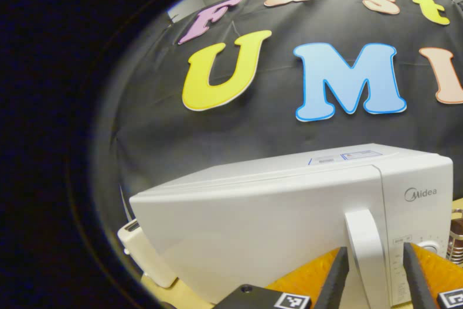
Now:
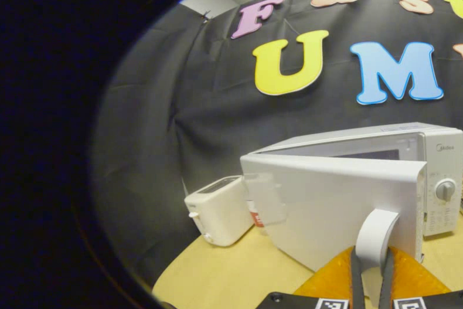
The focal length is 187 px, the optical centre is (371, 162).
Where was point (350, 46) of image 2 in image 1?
[294, 48]
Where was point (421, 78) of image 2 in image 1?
[379, 87]
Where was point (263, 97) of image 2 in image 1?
[189, 112]
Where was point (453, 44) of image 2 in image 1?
[419, 47]
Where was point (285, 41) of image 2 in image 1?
[223, 44]
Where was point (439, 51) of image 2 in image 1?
[403, 54]
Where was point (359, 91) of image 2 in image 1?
[300, 104]
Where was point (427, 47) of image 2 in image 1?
[388, 49]
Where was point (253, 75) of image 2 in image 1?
[182, 86]
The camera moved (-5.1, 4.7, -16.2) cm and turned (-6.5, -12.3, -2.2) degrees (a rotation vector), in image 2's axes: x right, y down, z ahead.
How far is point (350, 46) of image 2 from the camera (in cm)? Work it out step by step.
Same point in image 1: (294, 48)
Lens distortion: too large to triangulate
Depth by eye ≈ 63.3 cm
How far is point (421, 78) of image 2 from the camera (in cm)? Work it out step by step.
Same point in image 1: (379, 87)
Lens distortion: too large to triangulate
Depth by eye ≈ 68.7 cm
